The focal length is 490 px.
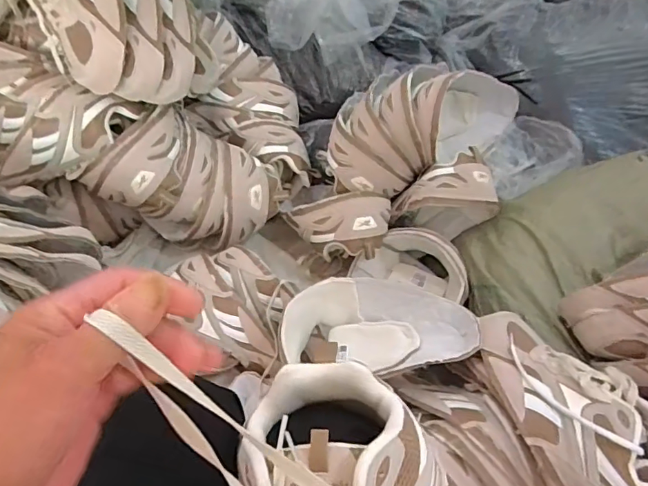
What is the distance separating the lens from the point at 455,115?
33.47 inches

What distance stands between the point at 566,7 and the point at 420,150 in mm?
616

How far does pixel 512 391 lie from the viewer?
51.8cm

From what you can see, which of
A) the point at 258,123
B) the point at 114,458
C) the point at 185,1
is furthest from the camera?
the point at 258,123

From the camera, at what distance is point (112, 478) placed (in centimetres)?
28.1

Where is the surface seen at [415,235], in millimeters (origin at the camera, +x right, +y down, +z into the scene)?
(139, -12, 752)

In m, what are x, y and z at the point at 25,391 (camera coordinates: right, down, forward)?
(-0.106, 0.053, 0.175)

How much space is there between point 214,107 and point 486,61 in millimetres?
568

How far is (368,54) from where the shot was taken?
101.7 cm

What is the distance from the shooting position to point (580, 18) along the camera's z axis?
3.406 ft

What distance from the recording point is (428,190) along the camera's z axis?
756 millimetres

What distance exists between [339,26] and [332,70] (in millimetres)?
81

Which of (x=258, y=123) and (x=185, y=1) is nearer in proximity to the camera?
(x=185, y=1)

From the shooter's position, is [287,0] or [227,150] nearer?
[227,150]

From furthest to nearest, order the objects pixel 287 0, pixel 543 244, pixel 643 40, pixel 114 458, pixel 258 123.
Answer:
1. pixel 643 40
2. pixel 287 0
3. pixel 258 123
4. pixel 543 244
5. pixel 114 458

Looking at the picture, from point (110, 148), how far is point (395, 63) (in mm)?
631

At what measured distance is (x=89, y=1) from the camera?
1.794 ft

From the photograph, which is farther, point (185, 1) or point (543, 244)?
point (543, 244)

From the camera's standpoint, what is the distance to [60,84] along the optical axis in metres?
0.644

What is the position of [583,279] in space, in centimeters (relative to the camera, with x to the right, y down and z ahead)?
(36.0, 5.0, 68.2)

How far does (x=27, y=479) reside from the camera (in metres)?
0.172

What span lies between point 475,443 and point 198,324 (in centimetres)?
37.1

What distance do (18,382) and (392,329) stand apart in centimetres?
51.4
